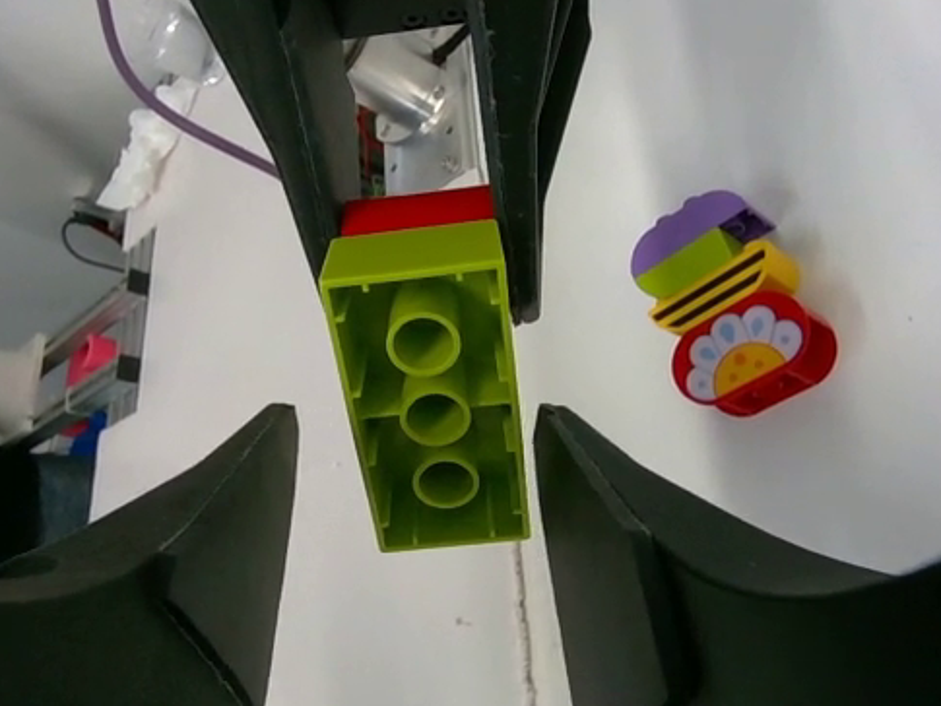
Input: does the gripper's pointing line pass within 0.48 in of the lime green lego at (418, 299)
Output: no
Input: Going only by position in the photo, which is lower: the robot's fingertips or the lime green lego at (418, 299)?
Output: the robot's fingertips
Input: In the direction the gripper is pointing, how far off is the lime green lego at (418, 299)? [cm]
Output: roughly 0.6 cm
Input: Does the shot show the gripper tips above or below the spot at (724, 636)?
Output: above
